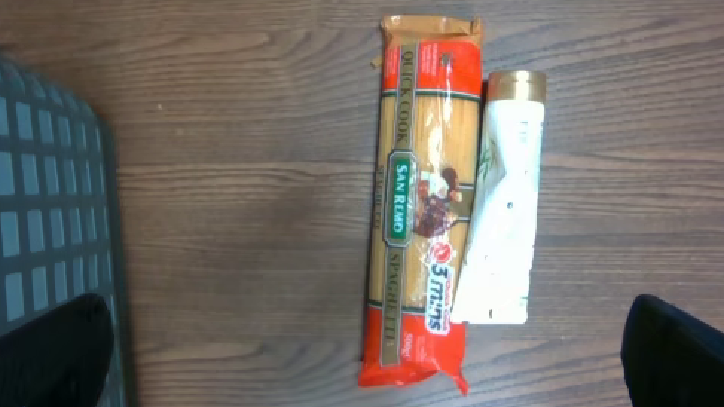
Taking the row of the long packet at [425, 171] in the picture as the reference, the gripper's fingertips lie below it.
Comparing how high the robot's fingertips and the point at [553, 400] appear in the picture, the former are higher.
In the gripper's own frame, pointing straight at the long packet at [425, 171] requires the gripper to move down.
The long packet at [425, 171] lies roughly 31 cm from the fingertips.
